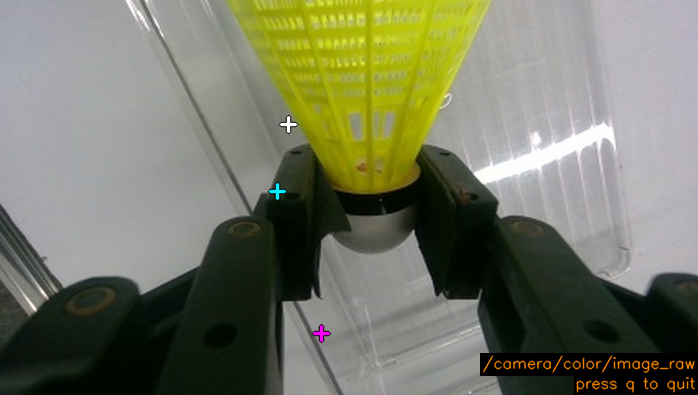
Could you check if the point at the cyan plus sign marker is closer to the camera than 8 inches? yes
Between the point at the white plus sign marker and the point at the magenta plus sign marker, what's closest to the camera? the point at the white plus sign marker
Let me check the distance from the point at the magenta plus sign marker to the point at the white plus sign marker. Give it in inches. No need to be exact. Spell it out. four inches
